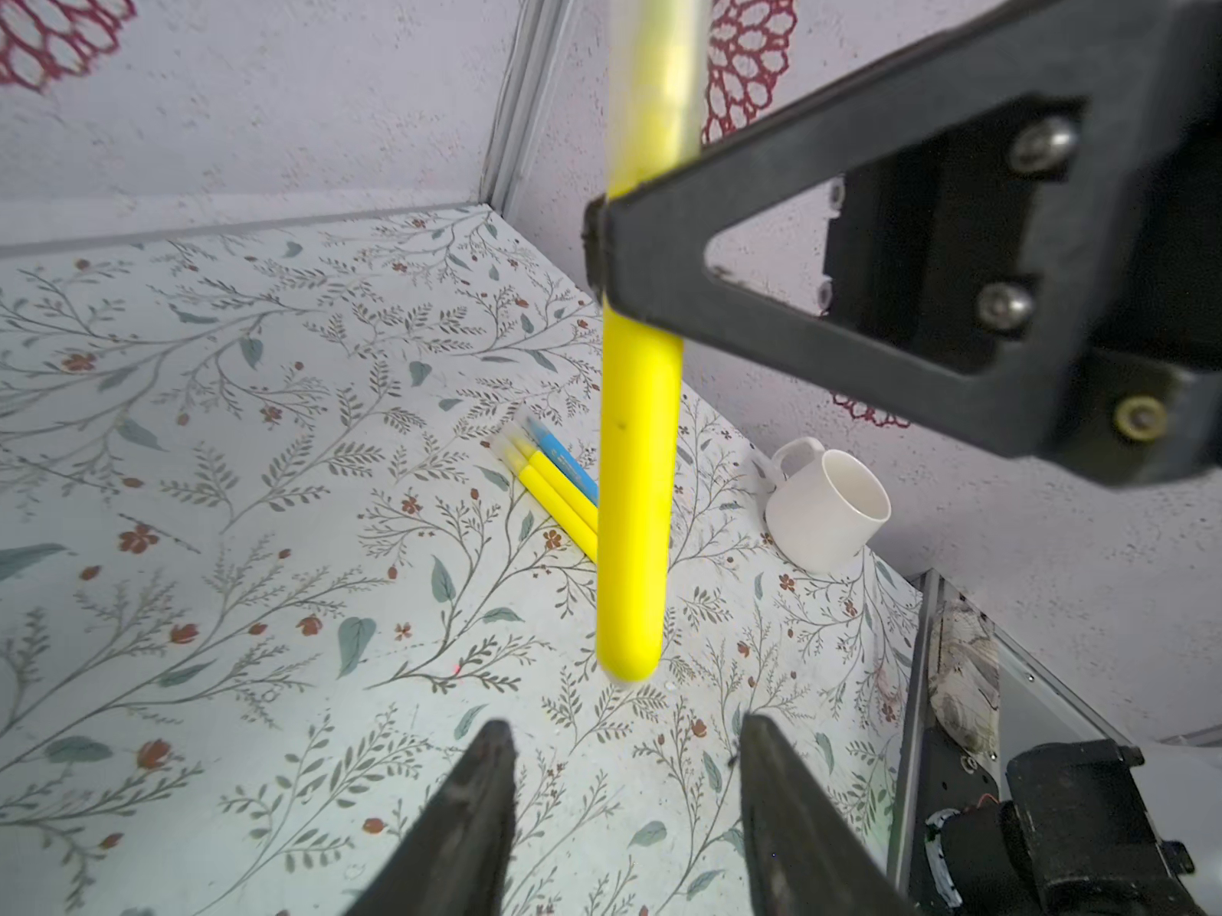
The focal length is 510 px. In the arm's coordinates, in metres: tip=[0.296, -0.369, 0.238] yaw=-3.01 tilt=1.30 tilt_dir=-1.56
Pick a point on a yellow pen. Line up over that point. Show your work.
Yellow pen: pixel (638, 474)
Where the gripper would land: (434, 913)
Gap right in the picture ≈ -0.020 m (as if seen from straight overhead; perspective puts the point's pixel right of the landing spot)
Gap up in the picture ≈ 0.019 m
Picture right, in the arm's axes = (cos(yaw), sin(yaw)) = (cos(-3.01), sin(-3.01)) = (-0.991, -0.131)
Picture up, in the arm's axes = (-sin(yaw), cos(yaw)) = (0.131, -0.991)
Move = gap right · picture right + gap up · picture up = -0.020 · (-0.991, -0.131) + 0.019 · (0.131, -0.991) = (0.022, -0.016) m
Target = tip + move = (0.296, -0.369) + (0.022, -0.016) = (0.318, -0.385) m
Distance to move = √(0.022² + (-0.016)²) = 0.027 m
Already lined up (within 0.02 m)? 0.027 ≥ 0.02, so no
